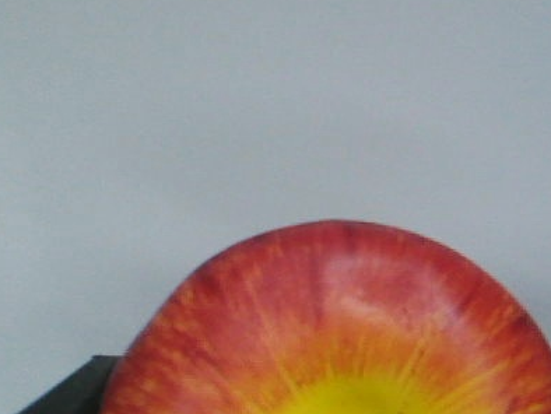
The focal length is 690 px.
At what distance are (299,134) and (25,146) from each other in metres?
0.082

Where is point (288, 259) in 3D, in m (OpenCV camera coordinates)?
(0.002, 0.007, 0.096)

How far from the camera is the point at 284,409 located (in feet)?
0.293

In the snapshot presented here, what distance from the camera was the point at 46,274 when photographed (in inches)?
8.98

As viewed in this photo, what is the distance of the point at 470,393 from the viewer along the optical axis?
8.9 cm

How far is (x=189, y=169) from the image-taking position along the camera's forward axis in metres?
0.215

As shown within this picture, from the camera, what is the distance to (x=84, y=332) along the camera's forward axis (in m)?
0.233

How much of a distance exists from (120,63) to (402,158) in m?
0.087

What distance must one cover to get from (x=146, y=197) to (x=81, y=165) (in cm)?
2.1

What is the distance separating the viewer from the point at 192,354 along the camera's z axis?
92mm

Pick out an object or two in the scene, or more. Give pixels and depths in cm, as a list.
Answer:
- apple (340, 411): 8.9 cm

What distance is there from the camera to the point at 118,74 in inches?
8.29

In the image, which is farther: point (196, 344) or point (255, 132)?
point (255, 132)

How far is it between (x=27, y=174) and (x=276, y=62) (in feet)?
0.273

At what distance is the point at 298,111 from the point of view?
206 mm

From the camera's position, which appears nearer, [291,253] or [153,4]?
[291,253]

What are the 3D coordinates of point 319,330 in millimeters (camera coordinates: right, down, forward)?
(6, 16, 91)
